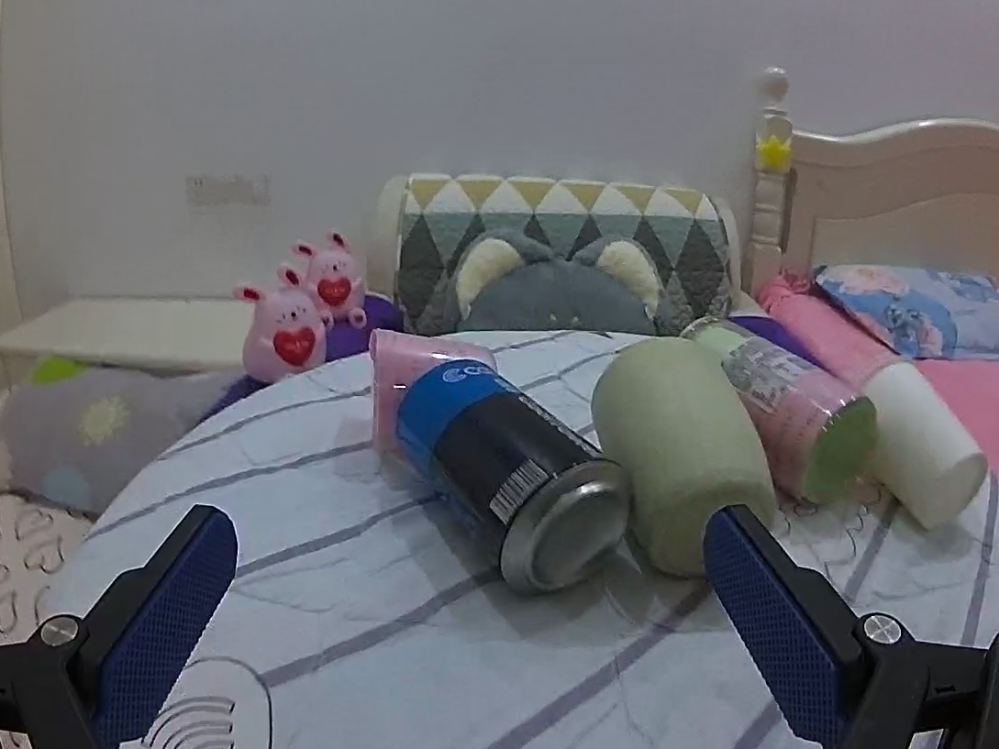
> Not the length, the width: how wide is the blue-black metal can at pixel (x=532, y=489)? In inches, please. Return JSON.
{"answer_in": 2}
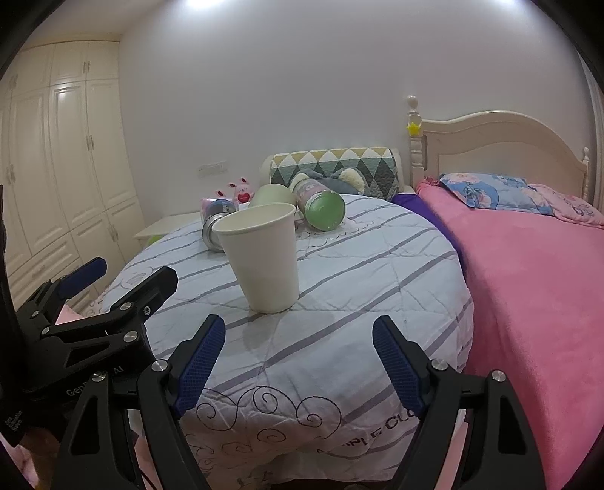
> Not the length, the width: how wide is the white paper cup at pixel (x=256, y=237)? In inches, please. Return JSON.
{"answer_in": 2}
